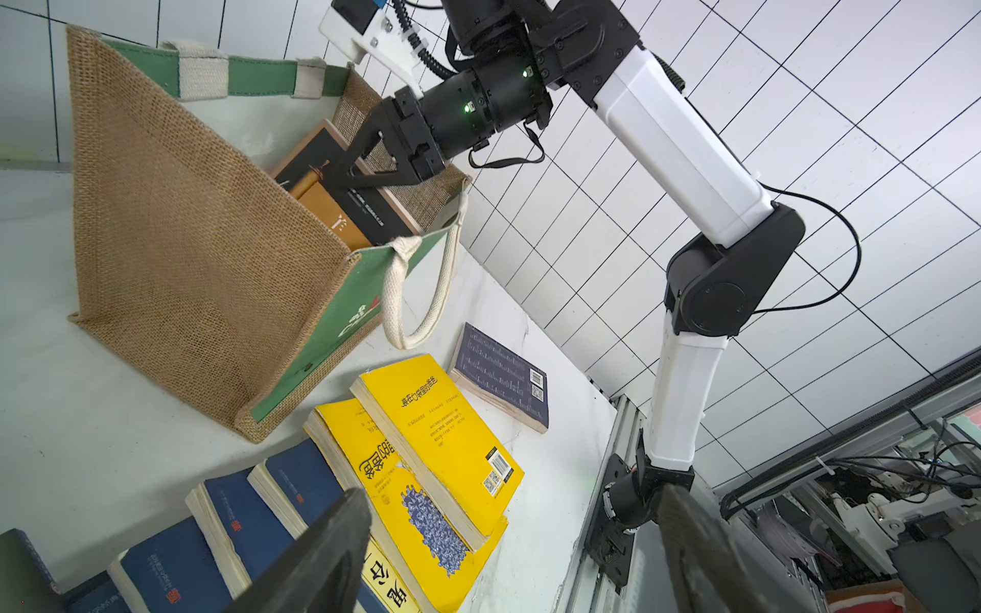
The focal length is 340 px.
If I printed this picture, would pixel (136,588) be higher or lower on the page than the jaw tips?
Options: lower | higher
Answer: lower
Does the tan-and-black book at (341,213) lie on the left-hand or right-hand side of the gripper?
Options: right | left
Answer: left
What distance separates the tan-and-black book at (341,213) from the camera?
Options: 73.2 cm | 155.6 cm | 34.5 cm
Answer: 34.5 cm
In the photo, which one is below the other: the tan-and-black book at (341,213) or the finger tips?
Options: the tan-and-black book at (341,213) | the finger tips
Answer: the finger tips
